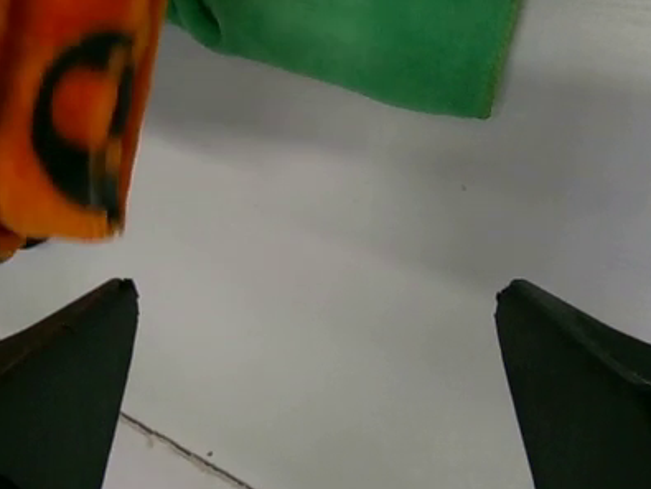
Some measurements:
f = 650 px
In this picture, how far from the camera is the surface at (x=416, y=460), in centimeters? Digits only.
34.6
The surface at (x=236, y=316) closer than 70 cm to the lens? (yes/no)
Yes
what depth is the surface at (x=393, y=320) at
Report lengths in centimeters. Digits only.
32.5
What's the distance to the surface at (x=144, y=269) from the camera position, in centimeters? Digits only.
42.0
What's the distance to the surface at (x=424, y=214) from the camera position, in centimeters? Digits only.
29.6
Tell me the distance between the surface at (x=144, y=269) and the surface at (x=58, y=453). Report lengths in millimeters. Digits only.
322
